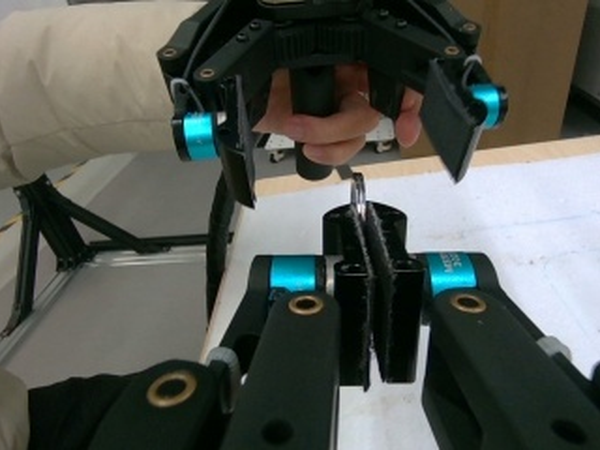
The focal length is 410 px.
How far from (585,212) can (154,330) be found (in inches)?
54.87

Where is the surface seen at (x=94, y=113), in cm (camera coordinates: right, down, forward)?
(-15.3, -8.3, 30.9)

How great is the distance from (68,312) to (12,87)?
61.99 inches

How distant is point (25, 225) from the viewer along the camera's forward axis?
166.0 cm

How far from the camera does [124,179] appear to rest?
2828mm

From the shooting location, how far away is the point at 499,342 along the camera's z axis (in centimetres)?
5.7

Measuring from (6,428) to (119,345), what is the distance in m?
1.132

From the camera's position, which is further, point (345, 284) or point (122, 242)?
point (122, 242)

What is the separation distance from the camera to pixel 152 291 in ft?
5.460

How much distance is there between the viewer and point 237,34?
163 millimetres

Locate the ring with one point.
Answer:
(359,192)

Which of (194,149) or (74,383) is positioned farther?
(74,383)

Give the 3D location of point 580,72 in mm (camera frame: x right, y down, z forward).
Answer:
(1628, -888, 2275)

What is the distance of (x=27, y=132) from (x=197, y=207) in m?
2.004

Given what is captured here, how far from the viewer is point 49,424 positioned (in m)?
0.428

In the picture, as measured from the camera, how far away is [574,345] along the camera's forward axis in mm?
287

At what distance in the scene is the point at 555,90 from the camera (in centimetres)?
196.6

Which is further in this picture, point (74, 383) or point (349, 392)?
point (74, 383)
